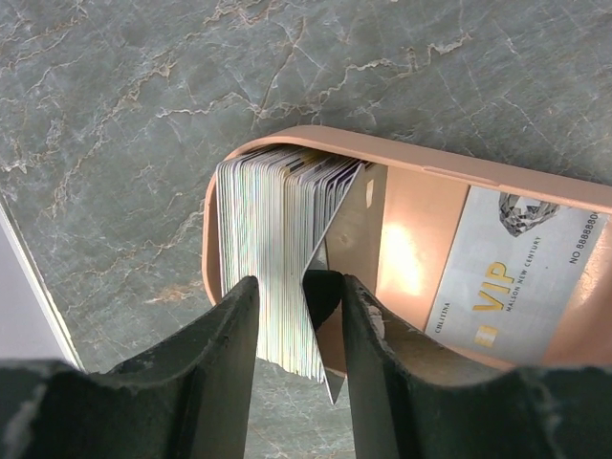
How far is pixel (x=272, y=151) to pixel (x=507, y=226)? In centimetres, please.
10 centimetres
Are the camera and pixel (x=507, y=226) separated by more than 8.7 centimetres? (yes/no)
Yes
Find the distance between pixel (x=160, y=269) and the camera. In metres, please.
0.25 metres
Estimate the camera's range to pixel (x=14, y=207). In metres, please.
0.27 metres
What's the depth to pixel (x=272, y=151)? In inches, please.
6 inches
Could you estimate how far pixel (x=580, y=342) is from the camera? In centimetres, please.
18 centimetres
